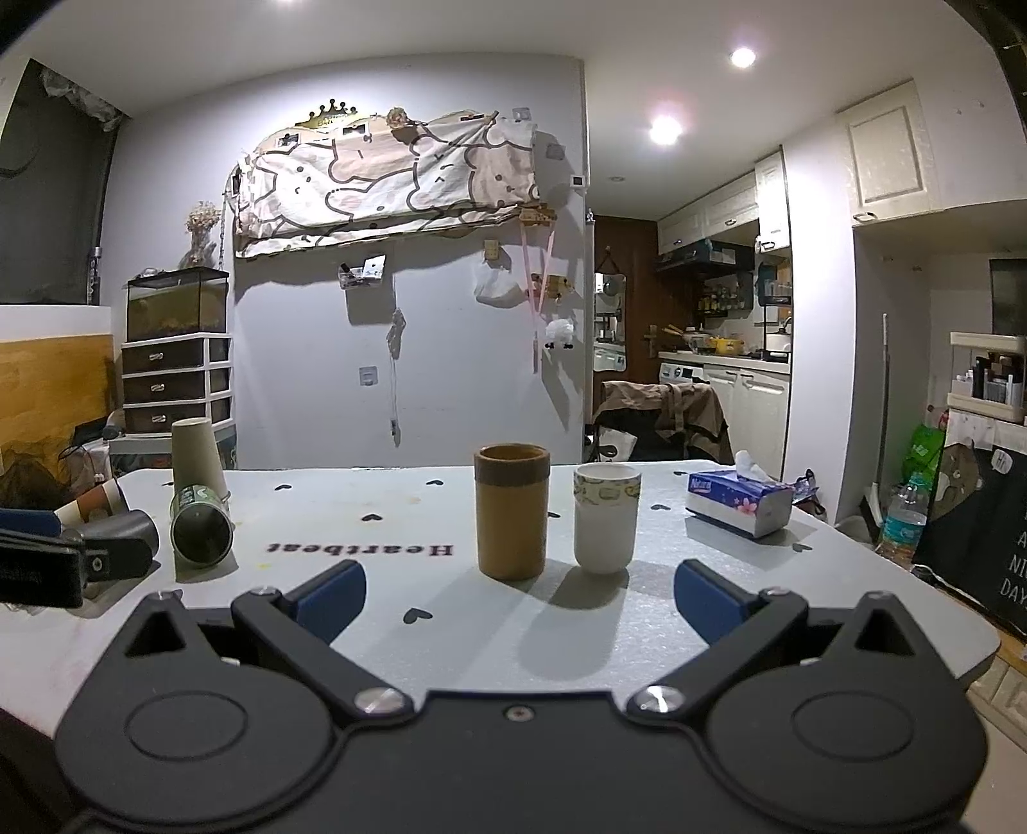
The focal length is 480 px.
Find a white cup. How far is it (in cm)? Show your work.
Location: (605, 518)
Opposite edges: (607, 462), (607, 575)
Apparent size = 575 − 462 = 113 px
Real size ≈ 10.8 cm
Depth = focal length × real size ÷ apparent size = 480 × 10.8 ÷ 113 = 45.9 cm
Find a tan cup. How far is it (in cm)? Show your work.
Location: (512, 520)
Opposite edges: (512, 442), (512, 582)
Apparent size = 582 − 442 = 140 px
Real size ≈ 13.3 cm
Depth = focal length × real size ÷ apparent size = 480 × 13.3 ÷ 140 = 45.6 cm
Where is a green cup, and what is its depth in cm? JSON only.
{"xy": [201, 525], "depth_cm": 41.9}
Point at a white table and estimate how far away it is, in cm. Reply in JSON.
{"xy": [856, 572], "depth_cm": 39.9}
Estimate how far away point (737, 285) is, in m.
2.924
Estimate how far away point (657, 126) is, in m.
1.702
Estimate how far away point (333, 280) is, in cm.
127.1
